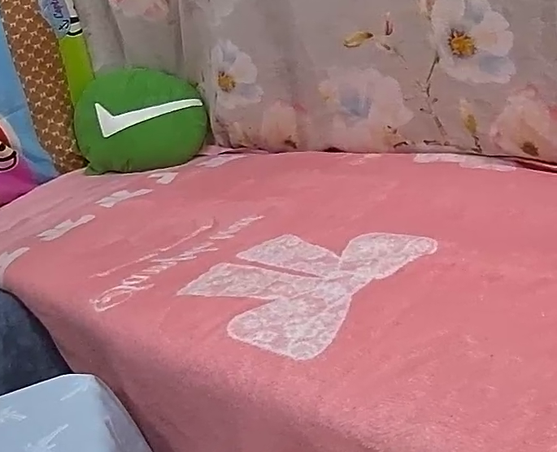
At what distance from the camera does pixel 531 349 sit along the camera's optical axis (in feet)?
1.246

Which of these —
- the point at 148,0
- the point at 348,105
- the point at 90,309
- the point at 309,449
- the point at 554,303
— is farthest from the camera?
the point at 148,0

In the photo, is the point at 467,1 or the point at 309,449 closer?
the point at 309,449

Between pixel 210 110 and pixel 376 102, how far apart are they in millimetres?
480

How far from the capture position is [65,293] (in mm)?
648

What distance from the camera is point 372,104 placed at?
998 mm

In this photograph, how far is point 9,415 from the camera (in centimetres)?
46.3

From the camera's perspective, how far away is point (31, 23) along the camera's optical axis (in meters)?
1.107

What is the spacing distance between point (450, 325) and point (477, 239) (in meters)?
0.191

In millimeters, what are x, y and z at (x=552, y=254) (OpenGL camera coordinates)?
(315, -15, -524)

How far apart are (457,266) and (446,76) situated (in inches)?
18.94

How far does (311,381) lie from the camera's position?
38.7 cm

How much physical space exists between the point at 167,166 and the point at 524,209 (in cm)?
88.8

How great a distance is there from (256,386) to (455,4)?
2.397 feet

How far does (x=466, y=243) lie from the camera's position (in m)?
0.575

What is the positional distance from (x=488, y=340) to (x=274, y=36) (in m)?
0.845

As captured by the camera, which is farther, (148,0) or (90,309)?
(148,0)

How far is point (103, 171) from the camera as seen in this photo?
1.278 m

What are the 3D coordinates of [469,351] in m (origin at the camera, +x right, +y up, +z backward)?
(0.161, -0.098, -0.392)

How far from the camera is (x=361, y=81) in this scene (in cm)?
98.6

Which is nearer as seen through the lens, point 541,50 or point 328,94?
point 541,50

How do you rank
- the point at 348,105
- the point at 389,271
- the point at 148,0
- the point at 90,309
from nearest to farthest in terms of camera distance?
the point at 389,271
the point at 90,309
the point at 348,105
the point at 148,0

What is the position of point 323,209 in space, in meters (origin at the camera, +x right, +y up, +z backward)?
(0.066, 0.026, -0.748)
